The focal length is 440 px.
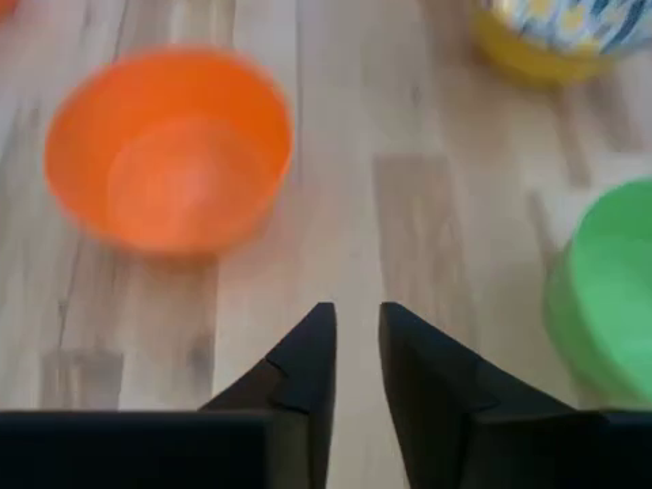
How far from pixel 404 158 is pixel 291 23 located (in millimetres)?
133

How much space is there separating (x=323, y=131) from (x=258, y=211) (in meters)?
0.09

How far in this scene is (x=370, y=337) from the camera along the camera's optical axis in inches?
8.69

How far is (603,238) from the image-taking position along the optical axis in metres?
0.24

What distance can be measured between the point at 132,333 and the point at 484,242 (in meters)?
0.19

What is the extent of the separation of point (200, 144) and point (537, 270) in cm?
20.4

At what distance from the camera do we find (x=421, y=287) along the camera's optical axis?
233 millimetres

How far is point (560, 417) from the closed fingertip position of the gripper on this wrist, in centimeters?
7.1

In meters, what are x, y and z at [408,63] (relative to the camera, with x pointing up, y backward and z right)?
(0.123, -0.300, 0.056)

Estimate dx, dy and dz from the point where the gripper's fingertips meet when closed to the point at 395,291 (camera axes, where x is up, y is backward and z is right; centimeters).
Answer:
(-0.5, -12.2, 2.8)

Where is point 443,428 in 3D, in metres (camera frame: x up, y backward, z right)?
(-0.028, -0.066, 0.018)

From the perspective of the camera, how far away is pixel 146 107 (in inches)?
9.79

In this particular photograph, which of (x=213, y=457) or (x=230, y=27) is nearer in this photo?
(x=213, y=457)

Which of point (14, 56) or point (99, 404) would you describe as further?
point (14, 56)

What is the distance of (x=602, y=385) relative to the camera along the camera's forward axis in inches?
7.91

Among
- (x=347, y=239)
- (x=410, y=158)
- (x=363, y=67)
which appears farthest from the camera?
(x=363, y=67)

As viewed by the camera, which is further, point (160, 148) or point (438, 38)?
point (438, 38)

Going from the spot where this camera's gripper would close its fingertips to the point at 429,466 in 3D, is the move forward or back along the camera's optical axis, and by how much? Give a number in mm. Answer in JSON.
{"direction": "back", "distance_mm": 37}

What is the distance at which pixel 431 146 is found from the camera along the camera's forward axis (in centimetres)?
27.2

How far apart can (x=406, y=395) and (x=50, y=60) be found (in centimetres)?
31.9

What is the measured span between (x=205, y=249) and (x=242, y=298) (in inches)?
1.41

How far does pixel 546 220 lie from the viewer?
0.833 ft

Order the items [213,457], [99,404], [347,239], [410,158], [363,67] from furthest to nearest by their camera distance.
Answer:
[363,67], [410,158], [347,239], [99,404], [213,457]

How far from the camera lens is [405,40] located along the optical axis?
0.31 m

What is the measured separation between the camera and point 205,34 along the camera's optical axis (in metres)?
0.30

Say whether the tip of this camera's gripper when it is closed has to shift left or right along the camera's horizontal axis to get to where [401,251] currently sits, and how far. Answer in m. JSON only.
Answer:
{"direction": "right", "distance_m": 0.033}

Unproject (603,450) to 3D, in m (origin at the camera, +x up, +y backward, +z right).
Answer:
(-0.017, -0.036, 0.023)
